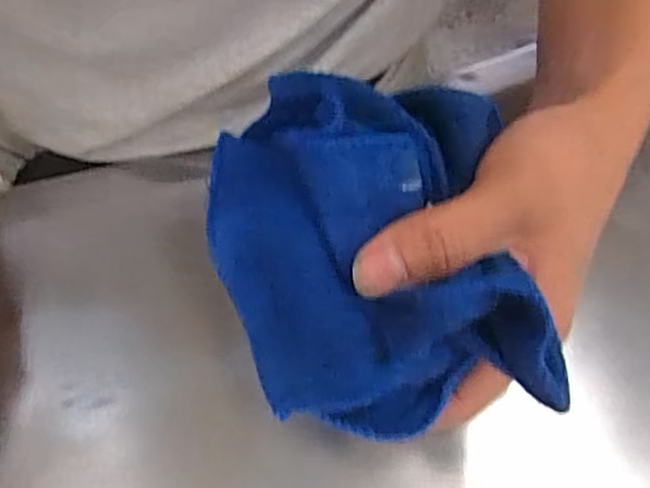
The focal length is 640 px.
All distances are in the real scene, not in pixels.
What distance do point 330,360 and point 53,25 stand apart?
0.210 metres

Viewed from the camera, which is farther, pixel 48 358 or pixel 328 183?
pixel 48 358

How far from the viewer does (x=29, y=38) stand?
0.311 metres

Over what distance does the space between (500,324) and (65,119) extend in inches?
10.25

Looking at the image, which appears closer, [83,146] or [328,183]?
[328,183]

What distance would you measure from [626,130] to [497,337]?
0.357 feet

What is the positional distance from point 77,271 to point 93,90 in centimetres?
9.3

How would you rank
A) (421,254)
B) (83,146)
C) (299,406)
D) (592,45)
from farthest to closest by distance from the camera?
(83,146)
(592,45)
(299,406)
(421,254)

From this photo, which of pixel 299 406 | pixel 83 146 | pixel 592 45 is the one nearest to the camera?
pixel 299 406

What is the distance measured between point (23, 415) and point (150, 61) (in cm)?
18.0

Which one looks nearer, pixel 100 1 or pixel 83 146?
pixel 100 1

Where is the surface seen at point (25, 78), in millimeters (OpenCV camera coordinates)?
(-158, -87, 335)

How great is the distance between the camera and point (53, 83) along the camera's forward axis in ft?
1.084

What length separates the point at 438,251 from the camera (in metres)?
0.208

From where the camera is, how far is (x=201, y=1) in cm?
29.0

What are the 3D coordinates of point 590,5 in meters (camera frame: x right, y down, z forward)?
(0.118, -0.105, 0.283)

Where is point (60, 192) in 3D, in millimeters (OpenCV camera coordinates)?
(-150, -29, 360)

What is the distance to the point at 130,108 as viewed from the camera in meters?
0.335

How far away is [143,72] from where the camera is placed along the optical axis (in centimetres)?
31.9

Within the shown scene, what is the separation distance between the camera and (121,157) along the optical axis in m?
0.361

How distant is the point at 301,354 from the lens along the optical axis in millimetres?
228

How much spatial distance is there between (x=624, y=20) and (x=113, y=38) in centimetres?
22.9

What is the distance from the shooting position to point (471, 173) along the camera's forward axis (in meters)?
0.236
